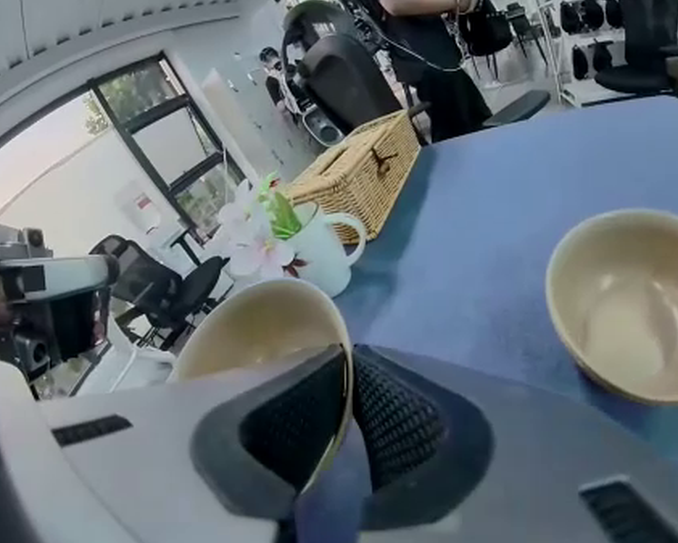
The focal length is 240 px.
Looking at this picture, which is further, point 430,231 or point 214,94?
point 214,94

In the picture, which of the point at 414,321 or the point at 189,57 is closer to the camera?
the point at 414,321

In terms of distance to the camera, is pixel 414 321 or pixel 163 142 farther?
pixel 163 142

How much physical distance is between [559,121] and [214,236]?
2744 mm

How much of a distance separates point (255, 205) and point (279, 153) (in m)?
2.678

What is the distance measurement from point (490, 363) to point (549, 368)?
0.039 metres

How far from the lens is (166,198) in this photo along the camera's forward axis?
2.203 m

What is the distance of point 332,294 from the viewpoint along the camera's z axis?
276 millimetres

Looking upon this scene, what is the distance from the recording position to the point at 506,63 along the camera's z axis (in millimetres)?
2289

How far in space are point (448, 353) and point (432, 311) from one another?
0.135 feet

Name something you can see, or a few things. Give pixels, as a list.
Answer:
- window (139,134)

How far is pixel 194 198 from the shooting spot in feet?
8.212

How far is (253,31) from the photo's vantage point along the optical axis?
2341 millimetres

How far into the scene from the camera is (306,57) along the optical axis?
0.427 meters

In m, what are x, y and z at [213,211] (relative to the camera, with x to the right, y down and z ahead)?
(-1.519, -0.675, 2.686)

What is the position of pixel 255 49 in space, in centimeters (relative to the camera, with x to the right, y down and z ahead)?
(-122.2, -299.8, 241.7)

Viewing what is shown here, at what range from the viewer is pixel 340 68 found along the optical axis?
0.395 m

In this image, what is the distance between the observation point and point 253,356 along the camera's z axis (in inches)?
6.39
